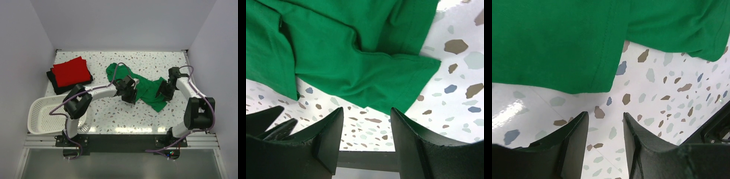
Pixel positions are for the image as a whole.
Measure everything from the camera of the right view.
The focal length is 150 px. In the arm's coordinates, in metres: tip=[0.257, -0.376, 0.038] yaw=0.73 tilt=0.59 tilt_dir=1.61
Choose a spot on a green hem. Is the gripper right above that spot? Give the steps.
Green hem: pixel (611, 56)
Going straight down, the gripper lands at: (596, 102)
Gap right in the image ≈ 0.013 m
Gap up in the image ≈ 0.055 m
Image right, in the arm's axes = (cos(yaw), sin(yaw)) = (cos(0.73), sin(0.73)) = (0.745, 0.667)
Image up, in the arm's axes = (-sin(yaw), cos(yaw)) = (-0.667, 0.745)
Move = gap right × image right + gap up × image up = 0.013 × (0.745, 0.667) + 0.055 × (-0.667, 0.745) = (-0.027, 0.050) m
Target = tip + move = (0.257, -0.376) + (-0.027, 0.050) = (0.230, -0.326) m
Length of the move = √((-0.027)² + 0.050²) = 0.057 m
Lined up (within 0.02 m)? 0.057 ≥ 0.02, so no
